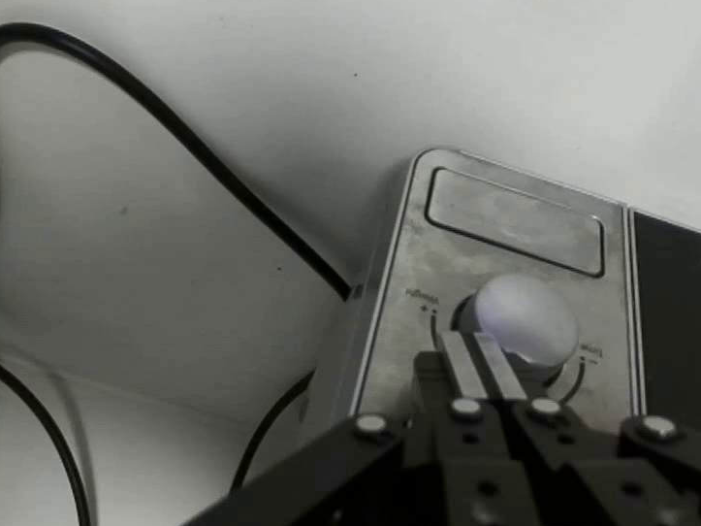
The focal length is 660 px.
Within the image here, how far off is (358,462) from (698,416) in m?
0.130

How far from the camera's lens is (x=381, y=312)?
184 mm

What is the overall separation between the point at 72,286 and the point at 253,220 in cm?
14.1

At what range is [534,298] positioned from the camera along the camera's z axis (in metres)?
0.184

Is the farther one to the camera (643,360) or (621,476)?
(643,360)

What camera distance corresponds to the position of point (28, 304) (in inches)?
15.91

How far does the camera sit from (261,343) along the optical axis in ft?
1.260

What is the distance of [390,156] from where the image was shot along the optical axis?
262mm

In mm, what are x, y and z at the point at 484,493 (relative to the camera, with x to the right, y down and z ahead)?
(19, 33, 93)

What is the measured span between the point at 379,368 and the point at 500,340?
3.3 centimetres

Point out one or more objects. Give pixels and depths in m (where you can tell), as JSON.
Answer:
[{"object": "round silver knob", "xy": [528, 321], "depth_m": 0.180}, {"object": "rectangular button", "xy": [515, 220], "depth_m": 0.219}, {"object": "black power cord", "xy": [153, 104]}]

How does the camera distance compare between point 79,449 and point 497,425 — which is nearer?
point 497,425

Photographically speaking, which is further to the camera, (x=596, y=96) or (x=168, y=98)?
(x=168, y=98)

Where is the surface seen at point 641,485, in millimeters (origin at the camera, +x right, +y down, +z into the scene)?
(42, 33, 96)

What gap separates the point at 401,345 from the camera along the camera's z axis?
7.05 inches

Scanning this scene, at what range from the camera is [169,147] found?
282 mm

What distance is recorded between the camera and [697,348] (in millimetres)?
205

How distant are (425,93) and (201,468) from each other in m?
0.321
